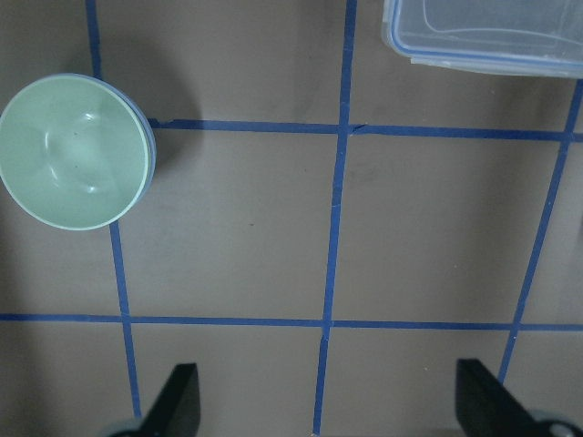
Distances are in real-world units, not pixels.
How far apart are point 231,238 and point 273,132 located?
0.129 metres

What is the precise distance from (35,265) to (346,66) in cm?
41.2

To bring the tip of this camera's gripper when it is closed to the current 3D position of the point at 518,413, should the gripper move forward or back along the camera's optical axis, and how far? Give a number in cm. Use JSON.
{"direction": "back", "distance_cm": 5.0}

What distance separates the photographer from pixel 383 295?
509 mm

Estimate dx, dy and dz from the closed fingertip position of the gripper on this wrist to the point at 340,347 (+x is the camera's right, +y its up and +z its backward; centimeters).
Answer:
(4.8, -10.6, -37.7)

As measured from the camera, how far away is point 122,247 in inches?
19.02

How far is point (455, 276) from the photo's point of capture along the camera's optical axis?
499 millimetres

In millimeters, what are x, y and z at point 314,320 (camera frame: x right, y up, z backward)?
(26, -126, -522)

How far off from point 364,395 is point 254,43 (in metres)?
0.456

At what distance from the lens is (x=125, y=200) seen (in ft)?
1.348

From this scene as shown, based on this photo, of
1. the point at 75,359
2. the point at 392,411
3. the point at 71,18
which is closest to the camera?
the point at 71,18

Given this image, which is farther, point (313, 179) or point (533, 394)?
point (533, 394)

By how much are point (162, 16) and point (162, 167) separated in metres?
0.147

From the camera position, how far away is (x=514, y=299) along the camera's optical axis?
1.687 ft

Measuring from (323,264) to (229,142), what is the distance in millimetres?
175

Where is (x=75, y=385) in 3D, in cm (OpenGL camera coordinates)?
(-28.7, -22.0, -55.5)

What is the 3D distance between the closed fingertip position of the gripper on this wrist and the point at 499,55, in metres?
0.305

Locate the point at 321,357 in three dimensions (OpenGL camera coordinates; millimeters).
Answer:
(35, -178, -543)

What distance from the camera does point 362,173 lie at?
17.83 inches

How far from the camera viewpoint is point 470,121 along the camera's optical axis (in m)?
0.434

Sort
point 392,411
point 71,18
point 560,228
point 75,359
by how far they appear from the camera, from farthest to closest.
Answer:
point 392,411, point 75,359, point 560,228, point 71,18

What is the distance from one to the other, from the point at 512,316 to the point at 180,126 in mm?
452

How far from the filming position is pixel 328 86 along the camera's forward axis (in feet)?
1.379

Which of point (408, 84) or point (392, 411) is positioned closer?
point (408, 84)

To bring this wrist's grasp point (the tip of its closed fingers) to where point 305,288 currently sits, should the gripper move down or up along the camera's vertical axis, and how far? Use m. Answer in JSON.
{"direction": "down", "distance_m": 0.025}

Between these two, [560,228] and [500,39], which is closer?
[500,39]

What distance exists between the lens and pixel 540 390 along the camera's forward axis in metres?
0.570
